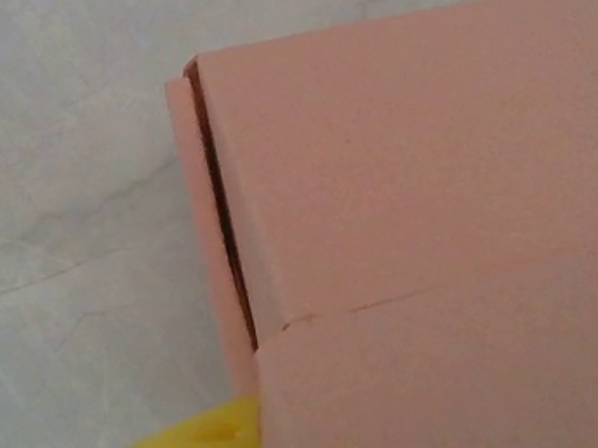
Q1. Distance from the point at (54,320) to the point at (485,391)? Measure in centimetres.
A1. approx. 12.8 cm

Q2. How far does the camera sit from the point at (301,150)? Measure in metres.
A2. approx. 0.114 m

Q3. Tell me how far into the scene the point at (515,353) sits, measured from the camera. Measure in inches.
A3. approx. 2.6 in

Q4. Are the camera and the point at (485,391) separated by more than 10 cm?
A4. no

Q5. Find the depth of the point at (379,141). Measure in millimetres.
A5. approx. 113 mm

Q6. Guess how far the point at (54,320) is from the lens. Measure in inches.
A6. approx. 6.5 in

